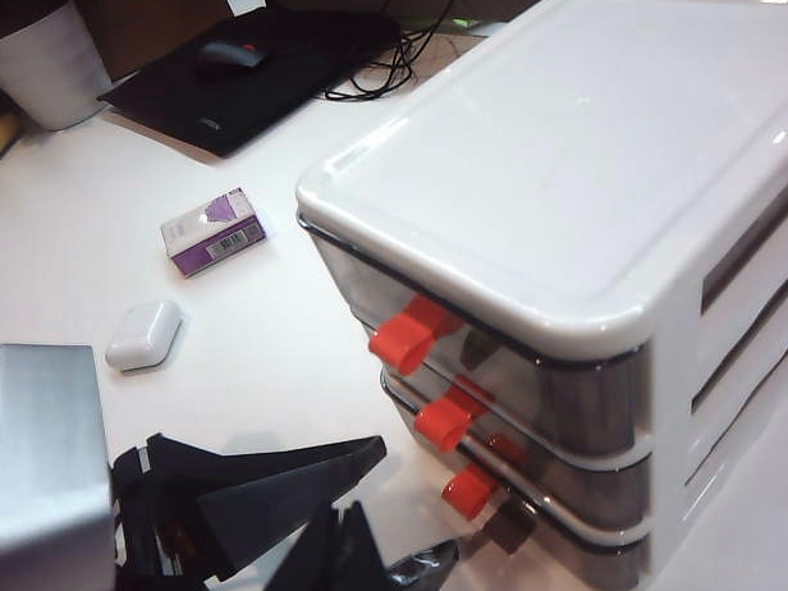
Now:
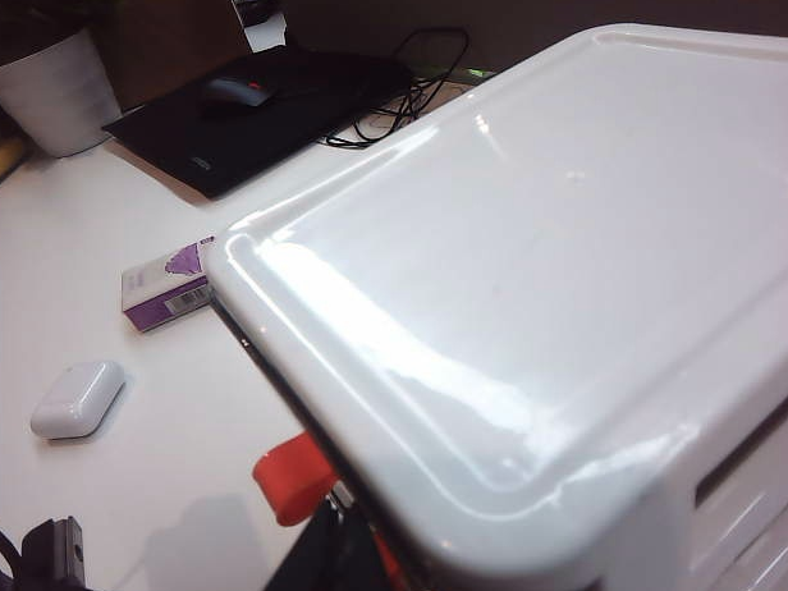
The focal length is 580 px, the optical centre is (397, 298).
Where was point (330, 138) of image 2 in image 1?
[329, 93]
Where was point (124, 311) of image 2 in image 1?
[171, 258]
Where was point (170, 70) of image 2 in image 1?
[155, 38]
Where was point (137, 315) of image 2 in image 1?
[182, 261]
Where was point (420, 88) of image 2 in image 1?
[409, 41]
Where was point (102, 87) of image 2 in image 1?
[92, 58]
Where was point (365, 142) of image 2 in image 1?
[364, 94]
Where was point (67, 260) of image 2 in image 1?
[92, 222]
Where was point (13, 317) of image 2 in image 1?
[53, 277]
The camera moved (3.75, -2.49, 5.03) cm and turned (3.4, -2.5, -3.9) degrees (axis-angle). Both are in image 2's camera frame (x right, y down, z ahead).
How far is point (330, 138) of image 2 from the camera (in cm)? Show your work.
In image 1: (329, 93)
Lens distortion: small
Corrected for the turn = (329, 93) rotated by (-3.4, 2.5, 3.9) degrees = (368, 128)
Parallax in x = 368 − 330 = 38 px
Pixels from centre = 368 − 397 = -29 px
Depth = (focal length × move right − pixels from centre × move ahead) / parallax = (580 × 3.75 − (-29) × 5.03) / 38 = (2175 − (-145.87)) / 38 = 2320.87 / 38 = 61.1 cm
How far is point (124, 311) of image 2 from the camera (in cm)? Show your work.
In image 1: (171, 258)
Lens distortion: small
Corrected for the turn = (171, 258) rotated by (-3.4, 2.5, 3.9) degrees = (202, 279)
Parallax in x = 202 − 124 = 78 px
Pixels from centre = 202 − 397 = -195 px
Depth = (focal length × move right − pixels from centre × move ahead) / parallax = (580 × 3.75 − (-195) × 5.03) / 78 = (2175 − (-980.85)) / 78 = 3155.85 / 78 = 40.5 cm
